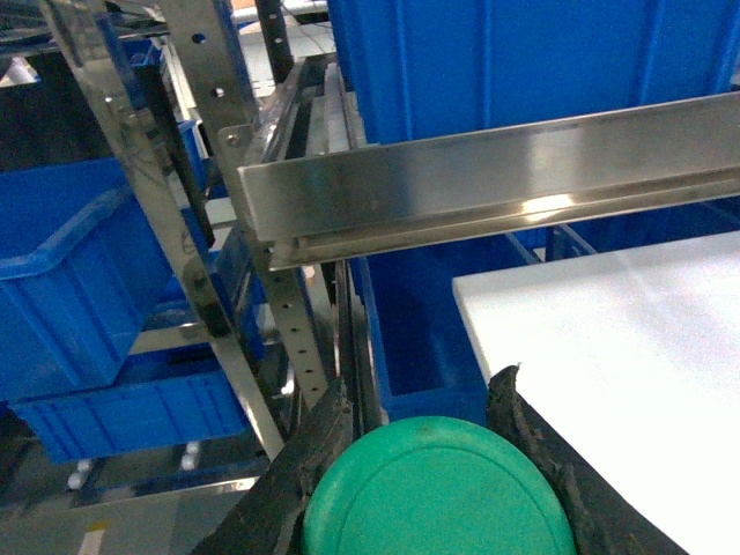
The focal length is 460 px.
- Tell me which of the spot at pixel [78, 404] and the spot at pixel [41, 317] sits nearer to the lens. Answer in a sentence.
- The spot at pixel [41, 317] is closer.
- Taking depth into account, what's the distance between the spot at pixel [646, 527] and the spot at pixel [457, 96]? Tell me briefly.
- Around 13.5 inches, point to point.
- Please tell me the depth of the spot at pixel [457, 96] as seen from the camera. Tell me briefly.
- Roughly 13.9 inches from the viewpoint.
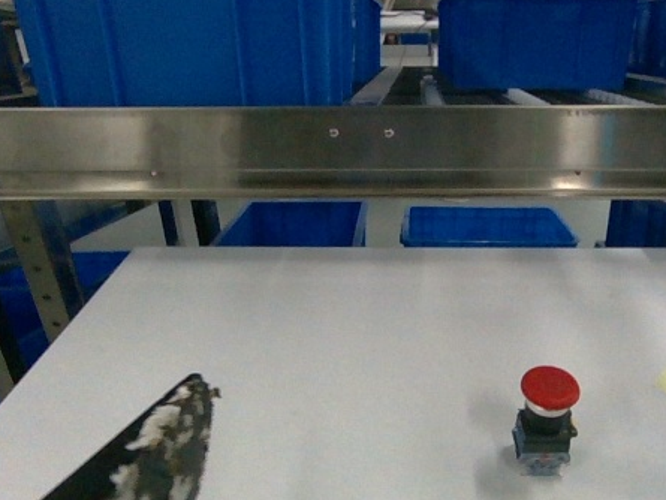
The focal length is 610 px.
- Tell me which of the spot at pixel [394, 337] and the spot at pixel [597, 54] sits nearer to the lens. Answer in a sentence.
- The spot at pixel [394, 337] is closer.
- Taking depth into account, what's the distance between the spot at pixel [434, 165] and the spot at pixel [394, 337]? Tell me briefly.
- Around 7.5 inches, point to point.
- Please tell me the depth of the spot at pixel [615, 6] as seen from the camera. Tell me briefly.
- Roughly 38.4 inches from the viewpoint.
